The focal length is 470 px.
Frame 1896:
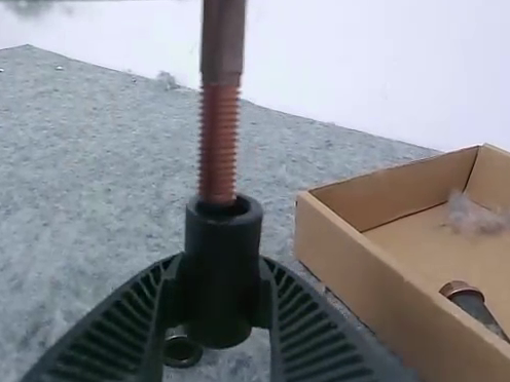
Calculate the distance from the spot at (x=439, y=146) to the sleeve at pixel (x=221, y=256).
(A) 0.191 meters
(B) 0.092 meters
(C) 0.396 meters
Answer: (C) 0.396 meters
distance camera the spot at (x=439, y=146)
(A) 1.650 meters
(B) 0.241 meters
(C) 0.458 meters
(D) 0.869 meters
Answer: (C) 0.458 meters
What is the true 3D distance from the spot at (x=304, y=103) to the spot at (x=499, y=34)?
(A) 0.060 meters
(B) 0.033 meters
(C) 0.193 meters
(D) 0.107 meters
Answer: (C) 0.193 meters
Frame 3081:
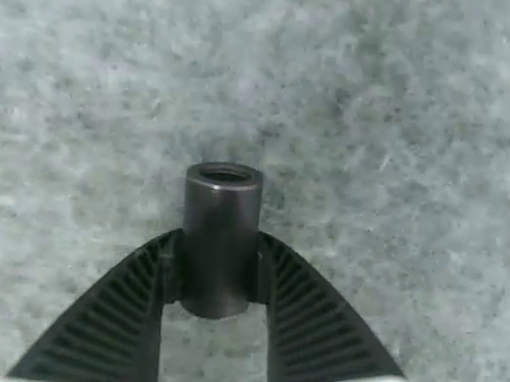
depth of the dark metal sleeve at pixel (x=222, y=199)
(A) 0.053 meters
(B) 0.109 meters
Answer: (B) 0.109 meters
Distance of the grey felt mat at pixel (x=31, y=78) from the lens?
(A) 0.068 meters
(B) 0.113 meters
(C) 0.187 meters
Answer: (B) 0.113 meters
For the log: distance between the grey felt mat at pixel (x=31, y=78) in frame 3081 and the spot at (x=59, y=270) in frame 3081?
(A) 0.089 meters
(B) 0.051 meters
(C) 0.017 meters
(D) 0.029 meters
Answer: (B) 0.051 meters
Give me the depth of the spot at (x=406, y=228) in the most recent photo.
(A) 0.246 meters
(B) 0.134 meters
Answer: (B) 0.134 meters
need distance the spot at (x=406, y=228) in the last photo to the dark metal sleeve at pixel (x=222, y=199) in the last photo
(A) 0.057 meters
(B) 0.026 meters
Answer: (A) 0.057 meters
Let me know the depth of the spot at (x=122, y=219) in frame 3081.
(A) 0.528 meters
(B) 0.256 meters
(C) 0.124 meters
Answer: (C) 0.124 meters
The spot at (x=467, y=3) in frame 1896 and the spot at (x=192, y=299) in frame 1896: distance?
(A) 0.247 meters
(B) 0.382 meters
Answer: (B) 0.382 meters
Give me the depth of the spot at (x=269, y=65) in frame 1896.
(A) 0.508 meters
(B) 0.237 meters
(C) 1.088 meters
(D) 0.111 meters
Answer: (A) 0.508 meters
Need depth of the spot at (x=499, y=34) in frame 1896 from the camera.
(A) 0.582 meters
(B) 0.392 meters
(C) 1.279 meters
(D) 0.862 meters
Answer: (B) 0.392 meters
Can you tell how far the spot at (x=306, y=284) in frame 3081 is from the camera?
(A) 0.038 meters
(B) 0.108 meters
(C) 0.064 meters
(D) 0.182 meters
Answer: (B) 0.108 meters
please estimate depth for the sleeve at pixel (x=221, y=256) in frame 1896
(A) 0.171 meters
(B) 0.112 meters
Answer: (B) 0.112 meters
